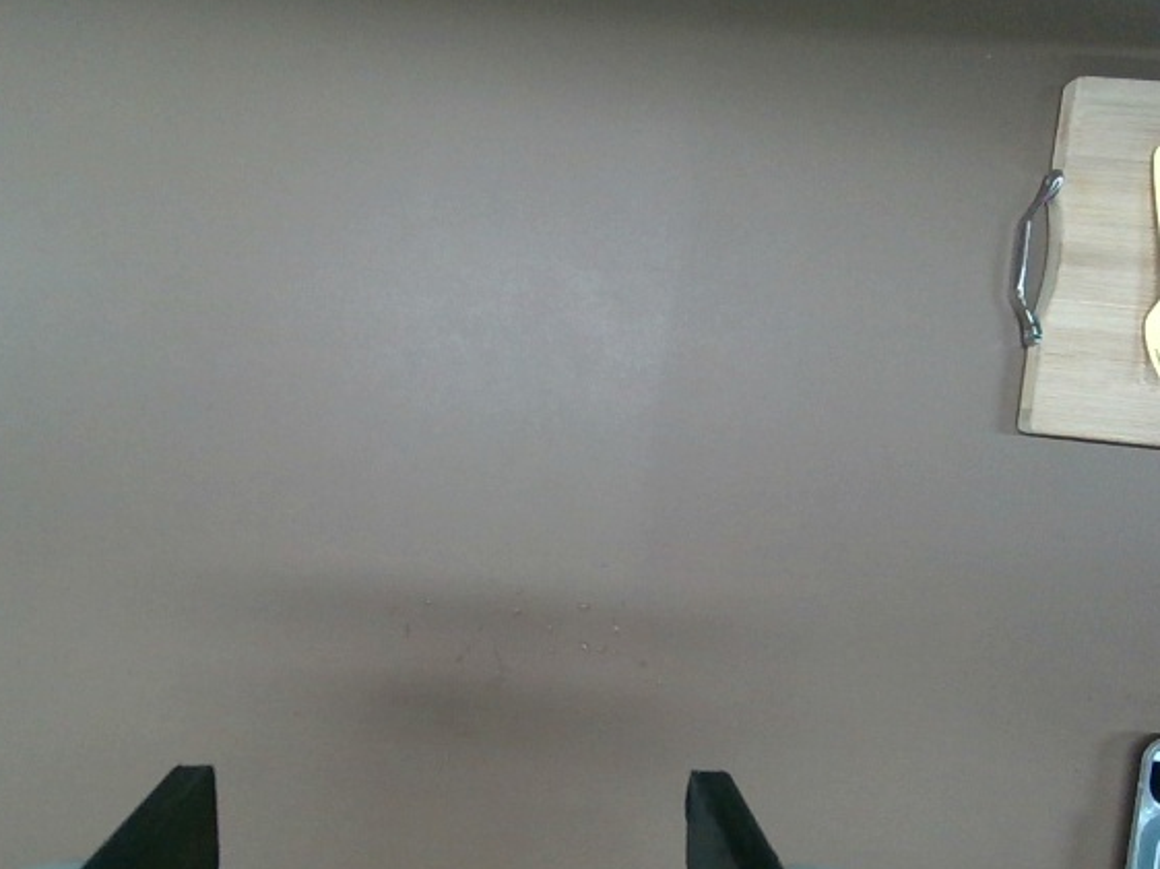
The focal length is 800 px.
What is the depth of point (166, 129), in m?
0.559
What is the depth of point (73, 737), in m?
0.595
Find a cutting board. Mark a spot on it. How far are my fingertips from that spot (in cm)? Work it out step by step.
Where the fingertips would meet: pixel (455, 788), depth ≈ 16.4 cm
Cutting board: pixel (1088, 378), depth ≈ 54.0 cm
Ahead = object depth - fingertip depth = 54.0 - 16.4 = 37.6 cm
Right of the fingertips ≈ 40.7 cm
Down from the fingertips ≈ -13.5 cm
Total distance = √(ahead² + right² + down²) = √(37.6² + 40.7² + (-13.5)²) = 57.0 cm
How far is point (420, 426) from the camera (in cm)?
56.9
